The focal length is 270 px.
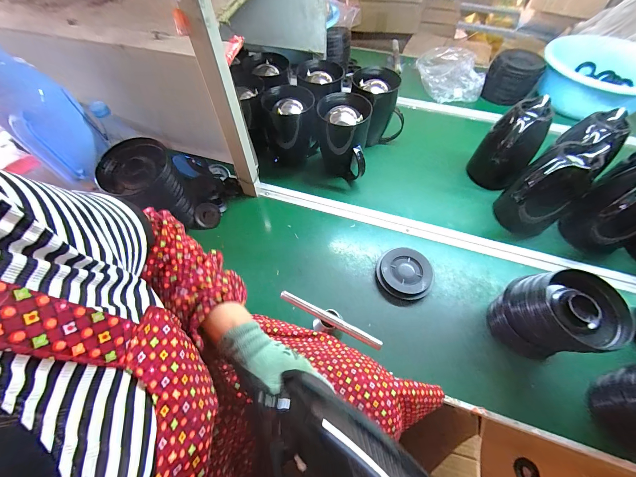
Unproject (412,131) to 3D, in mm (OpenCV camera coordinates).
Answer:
(313, -353, 890)

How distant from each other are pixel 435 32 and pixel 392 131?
3.911ft

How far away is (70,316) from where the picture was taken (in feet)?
0.61

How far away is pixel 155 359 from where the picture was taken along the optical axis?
0.771 feet

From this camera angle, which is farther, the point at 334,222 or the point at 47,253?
the point at 334,222

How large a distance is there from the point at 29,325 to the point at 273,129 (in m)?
0.66

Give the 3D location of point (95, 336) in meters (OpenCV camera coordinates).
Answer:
(-0.161, 0.071, 0.195)

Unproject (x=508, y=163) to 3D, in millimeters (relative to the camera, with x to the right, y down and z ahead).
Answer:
(492, -193, 697)

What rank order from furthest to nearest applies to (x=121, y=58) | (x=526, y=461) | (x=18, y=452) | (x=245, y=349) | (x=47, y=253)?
(x=526, y=461) > (x=121, y=58) > (x=245, y=349) > (x=47, y=253) > (x=18, y=452)

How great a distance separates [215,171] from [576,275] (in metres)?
0.81

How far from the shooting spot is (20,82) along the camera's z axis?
0.48m

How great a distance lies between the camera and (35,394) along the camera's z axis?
16.9 cm

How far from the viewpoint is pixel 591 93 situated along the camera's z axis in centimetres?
86.3

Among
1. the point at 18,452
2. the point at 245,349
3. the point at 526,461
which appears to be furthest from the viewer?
the point at 526,461

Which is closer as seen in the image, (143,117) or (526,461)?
(143,117)

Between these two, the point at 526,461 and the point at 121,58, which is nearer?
the point at 121,58

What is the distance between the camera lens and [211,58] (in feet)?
1.54

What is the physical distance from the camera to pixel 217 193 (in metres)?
0.69

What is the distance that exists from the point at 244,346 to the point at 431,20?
6.806 feet

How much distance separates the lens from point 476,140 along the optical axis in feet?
2.74

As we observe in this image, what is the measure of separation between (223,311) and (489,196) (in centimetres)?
74.2

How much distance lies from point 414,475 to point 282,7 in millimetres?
1135

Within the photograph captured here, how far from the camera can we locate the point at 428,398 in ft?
1.41
